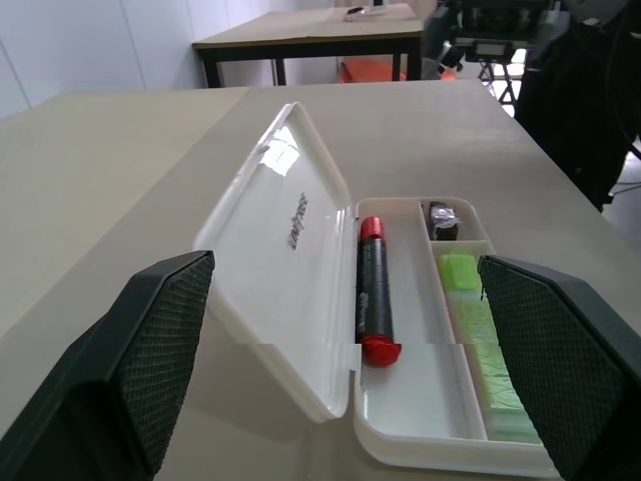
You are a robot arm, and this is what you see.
Calculate the distance from pixel (169, 399) to pixel (379, 225). Report lengths in cm. Roughly is fine. Leave out the unit. 20
Is pixel (420, 329) or pixel (169, 399) the nearer one? pixel (169, 399)
which of pixel (566, 342) and pixel (424, 310) does the camera see from farther away pixel (424, 310)
